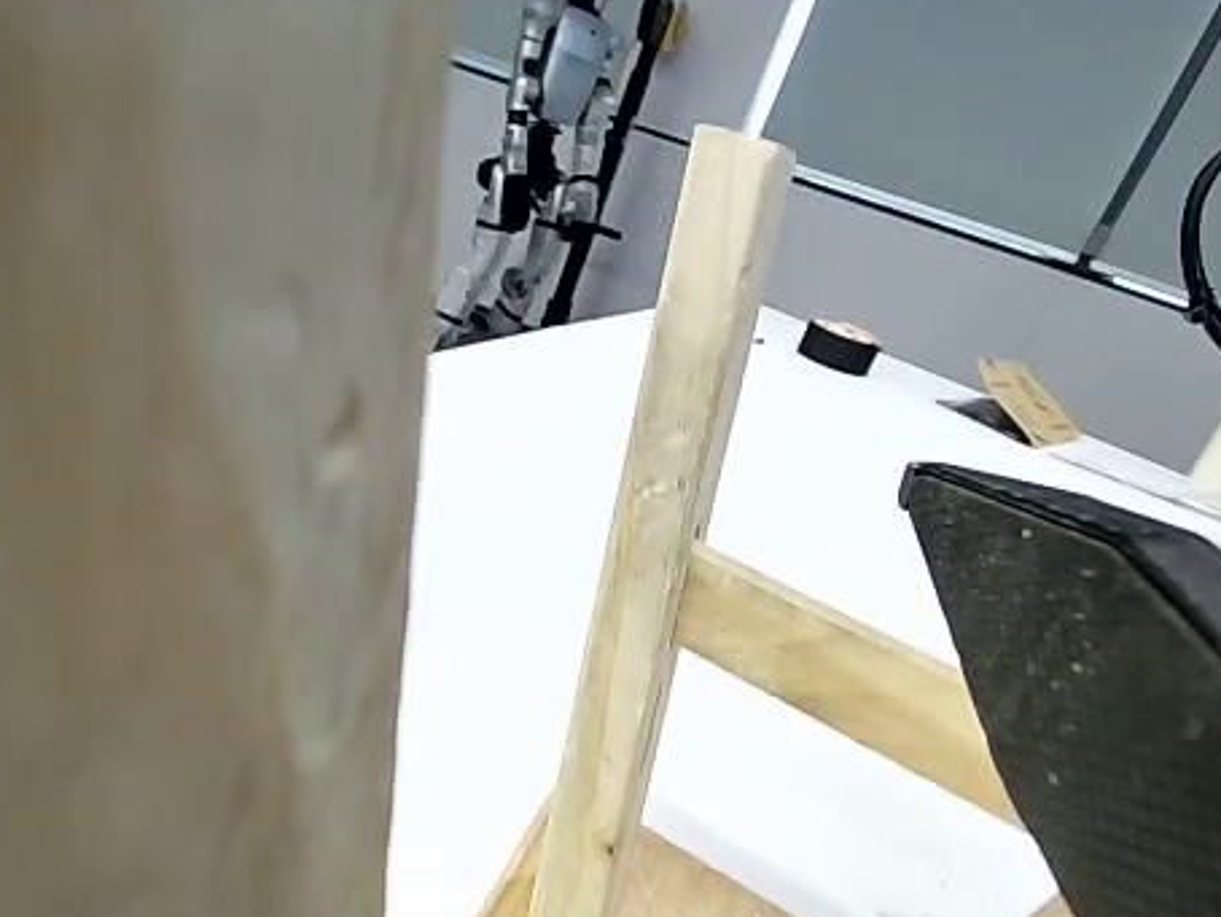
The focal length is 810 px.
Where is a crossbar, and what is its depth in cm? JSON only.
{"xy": [826, 665], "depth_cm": 19.0}
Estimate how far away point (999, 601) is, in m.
0.078
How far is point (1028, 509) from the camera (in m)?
0.075
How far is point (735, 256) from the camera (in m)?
0.164
